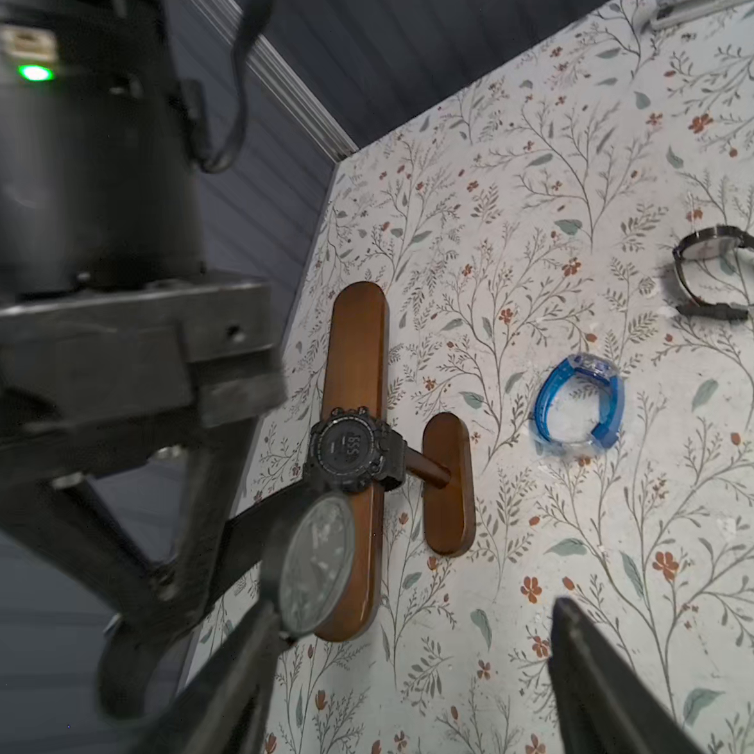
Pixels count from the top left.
For the black watch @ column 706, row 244 to be kept by the crop, which half of the frame should be trimmed off, right or left?
[A] right
[B] left
[B]
If the camera image were mistakenly flipped horizontally, would the black watch appear to the right or left of the gripper?
[A] right
[B] left
[B]
